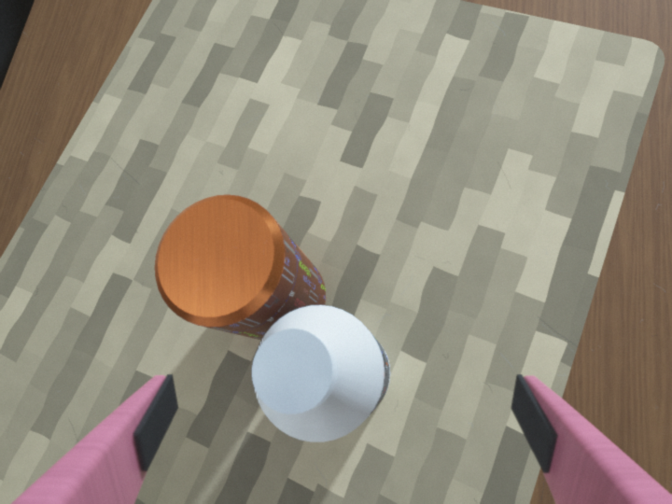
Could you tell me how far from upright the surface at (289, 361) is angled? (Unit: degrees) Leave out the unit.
90

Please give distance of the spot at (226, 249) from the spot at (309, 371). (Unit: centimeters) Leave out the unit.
7.9

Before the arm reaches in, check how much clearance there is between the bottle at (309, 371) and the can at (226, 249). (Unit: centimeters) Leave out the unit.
0.7

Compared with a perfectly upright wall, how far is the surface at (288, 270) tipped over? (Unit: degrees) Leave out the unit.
0

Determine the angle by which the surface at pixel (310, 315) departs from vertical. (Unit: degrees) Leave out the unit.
30

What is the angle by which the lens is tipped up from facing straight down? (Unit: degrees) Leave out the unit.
18

